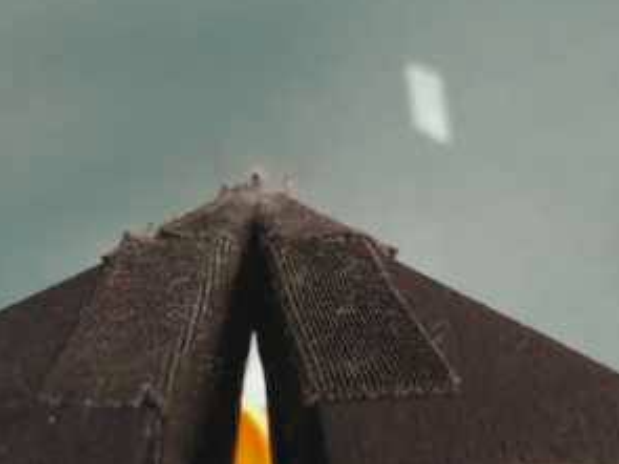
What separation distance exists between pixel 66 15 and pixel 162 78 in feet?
0.200

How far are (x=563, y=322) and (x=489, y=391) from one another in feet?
1.348

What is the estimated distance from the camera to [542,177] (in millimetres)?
525

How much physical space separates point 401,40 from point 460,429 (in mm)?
522

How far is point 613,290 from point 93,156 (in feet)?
0.665

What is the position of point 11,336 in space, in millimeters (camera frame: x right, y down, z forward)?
(-17, 6, 77)

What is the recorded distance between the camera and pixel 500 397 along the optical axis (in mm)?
69

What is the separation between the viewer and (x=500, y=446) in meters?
0.065

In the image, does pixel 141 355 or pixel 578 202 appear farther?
pixel 578 202

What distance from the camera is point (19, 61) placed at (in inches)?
21.96

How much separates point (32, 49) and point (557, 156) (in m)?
0.223

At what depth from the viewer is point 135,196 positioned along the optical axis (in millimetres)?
505

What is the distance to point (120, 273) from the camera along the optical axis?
90mm

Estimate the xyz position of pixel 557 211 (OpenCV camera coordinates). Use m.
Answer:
(0.094, -0.008, 0.512)

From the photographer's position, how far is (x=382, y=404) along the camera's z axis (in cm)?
6.8

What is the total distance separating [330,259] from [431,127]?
0.453 m

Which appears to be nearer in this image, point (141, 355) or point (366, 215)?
point (141, 355)

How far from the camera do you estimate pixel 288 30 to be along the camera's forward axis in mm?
581

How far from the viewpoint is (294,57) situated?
56.8 cm

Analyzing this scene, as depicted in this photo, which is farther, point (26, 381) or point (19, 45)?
point (19, 45)

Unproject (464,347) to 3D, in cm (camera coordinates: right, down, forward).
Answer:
(0.9, 0.6, 7.5)
